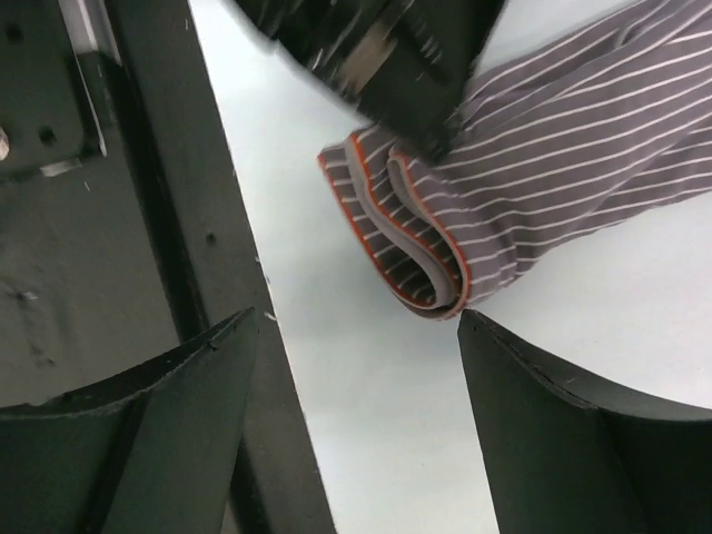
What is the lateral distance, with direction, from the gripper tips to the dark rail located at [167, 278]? 8.2 centimeters to the left or so.
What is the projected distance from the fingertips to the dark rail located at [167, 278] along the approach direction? The dark rail located at [167, 278]: 3.8 centimeters.
